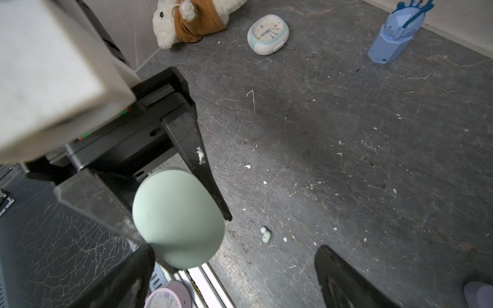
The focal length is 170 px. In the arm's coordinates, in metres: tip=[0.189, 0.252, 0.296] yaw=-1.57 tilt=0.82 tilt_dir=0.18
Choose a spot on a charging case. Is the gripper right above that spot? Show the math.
Charging case: at (178, 218)
Where the gripper would land: (261, 227)
Error right in the picture ≈ -0.030 m
Error up in the picture ≈ 0.017 m
Picture right, in the arm's axes = (cos(yaw), sin(yaw)) = (cos(-1.57), sin(-1.57)) = (0.001, -1.000)
Picture up, in the arm's axes = (-sin(yaw), cos(yaw)) = (1.000, 0.001)
Move = error right × picture right + error up × picture up = -0.030 × (0.001, -1.000) + 0.017 × (1.000, 0.001) = (0.017, 0.030) m
New position = tip + move = (0.189, 0.252) + (0.017, 0.030) = (0.206, 0.282) m
Distance to move = √(0.017² + 0.030²) = 0.034 m
Lined up (within 0.02 m)? 0.034 ≥ 0.02, so no
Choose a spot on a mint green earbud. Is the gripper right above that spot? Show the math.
Mint green earbud: at (266, 234)
Where the gripper would land: (261, 227)
Error right in the picture ≈ 0.010 m
Error up in the picture ≈ -0.012 m
Picture right, in the arm's axes = (cos(yaw), sin(yaw)) = (cos(-1.57), sin(-1.57)) = (0.001, -1.000)
Picture up, in the arm's axes = (-sin(yaw), cos(yaw)) = (1.000, 0.001)
Move = error right × picture right + error up × picture up = 0.010 × (0.001, -1.000) + (-0.012) × (1.000, 0.001) = (-0.012, -0.010) m
New position = tip + move = (0.189, 0.252) + (-0.012, -0.010) = (0.177, 0.242) m
Distance to move = √((-0.012)² + (-0.010)²) = 0.016 m
Lined up (within 0.02 m)? 0.016 < 0.02, so yes
